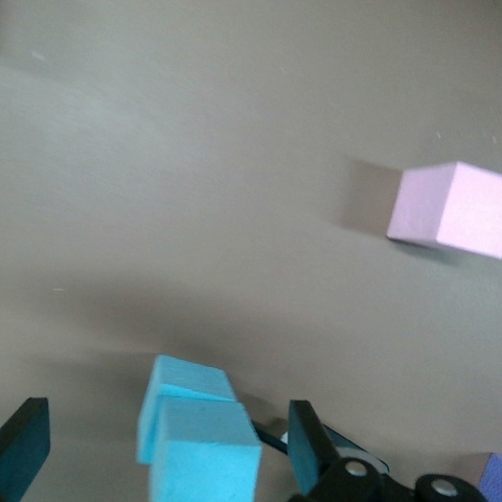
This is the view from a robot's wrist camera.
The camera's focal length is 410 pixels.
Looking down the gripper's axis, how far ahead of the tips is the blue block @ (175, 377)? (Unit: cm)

About 14.4 cm.

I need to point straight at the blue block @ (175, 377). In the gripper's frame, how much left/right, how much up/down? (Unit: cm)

0.6 cm to the left and 4.4 cm down.

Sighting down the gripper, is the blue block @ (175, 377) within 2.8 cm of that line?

No.

